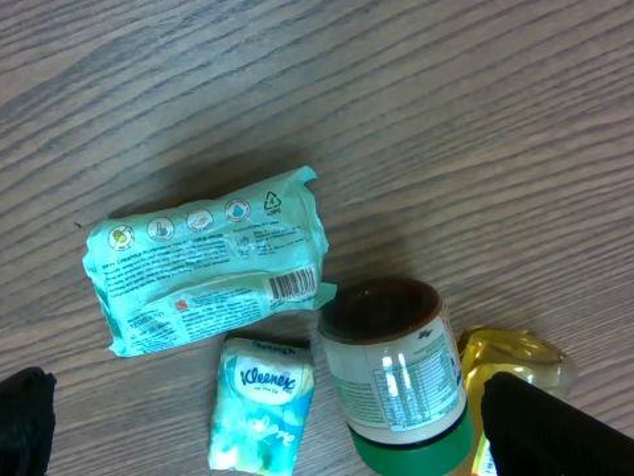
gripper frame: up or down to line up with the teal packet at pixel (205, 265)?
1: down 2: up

1: down

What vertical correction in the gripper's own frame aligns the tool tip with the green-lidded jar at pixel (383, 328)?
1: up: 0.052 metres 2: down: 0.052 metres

2: down: 0.052 metres

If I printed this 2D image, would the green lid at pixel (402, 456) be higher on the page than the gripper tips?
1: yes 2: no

2: no

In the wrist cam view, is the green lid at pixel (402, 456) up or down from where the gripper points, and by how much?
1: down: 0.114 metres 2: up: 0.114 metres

1: down: 0.114 metres

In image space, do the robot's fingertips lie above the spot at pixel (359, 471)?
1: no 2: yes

2: yes

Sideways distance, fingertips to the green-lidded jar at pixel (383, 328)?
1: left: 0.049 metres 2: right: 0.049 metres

2: right: 0.049 metres

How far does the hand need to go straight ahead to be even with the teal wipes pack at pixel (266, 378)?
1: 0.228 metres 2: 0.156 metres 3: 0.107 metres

3: 0.107 metres

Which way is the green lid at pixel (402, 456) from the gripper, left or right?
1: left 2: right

2: right

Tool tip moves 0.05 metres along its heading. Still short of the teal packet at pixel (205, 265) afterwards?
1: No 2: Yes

2: Yes

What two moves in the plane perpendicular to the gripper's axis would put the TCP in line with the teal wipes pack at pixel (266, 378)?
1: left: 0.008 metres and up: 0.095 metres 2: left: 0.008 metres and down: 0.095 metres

2: left: 0.008 metres and down: 0.095 metres

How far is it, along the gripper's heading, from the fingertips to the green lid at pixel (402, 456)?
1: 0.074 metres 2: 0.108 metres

1: 0.074 metres

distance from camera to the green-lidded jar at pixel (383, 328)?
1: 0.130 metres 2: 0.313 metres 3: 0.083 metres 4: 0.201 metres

4: 0.201 metres

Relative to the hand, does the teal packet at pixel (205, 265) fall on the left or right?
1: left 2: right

1: left

